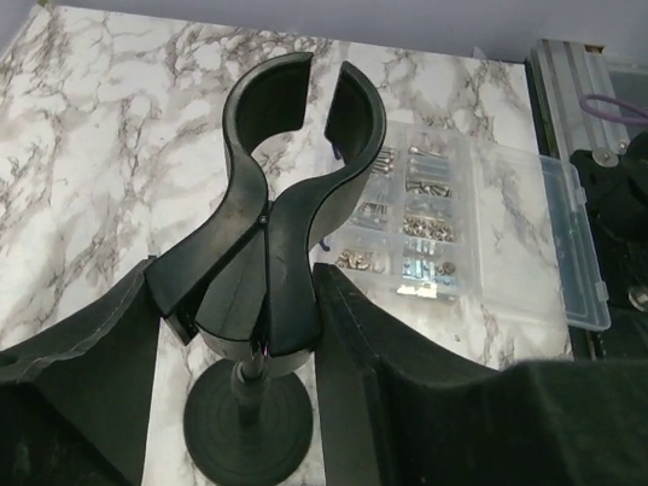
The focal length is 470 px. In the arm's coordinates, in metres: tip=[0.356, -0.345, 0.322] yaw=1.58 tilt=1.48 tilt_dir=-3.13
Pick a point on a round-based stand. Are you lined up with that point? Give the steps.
Round-based stand: pixel (244, 451)
Where the gripper would land if it went straight down: (244, 276)
Offset right in the picture ≈ -0.013 m
Offset up in the picture ≈ -0.009 m
Picture right, in the arm's axes = (cos(yaw), sin(yaw)) = (cos(1.58), sin(1.58)) = (-0.009, 1.000)
Picture up, in the arm's axes = (-sin(yaw), cos(yaw)) = (-1.000, -0.009)
Move = offset right * picture right + offset up * picture up = -0.013 * (-0.009, 1.000) + (-0.009) * (-1.000, -0.009) = (0.009, -0.013) m
Goal = tip + move = (0.356, -0.345) + (0.009, -0.013) = (0.365, -0.358) m
Distance to move = sqrt(0.009^2 + (-0.013)^2) = 0.016 m
Lined up (within 0.02 m)? 0.016 < 0.02, so yes
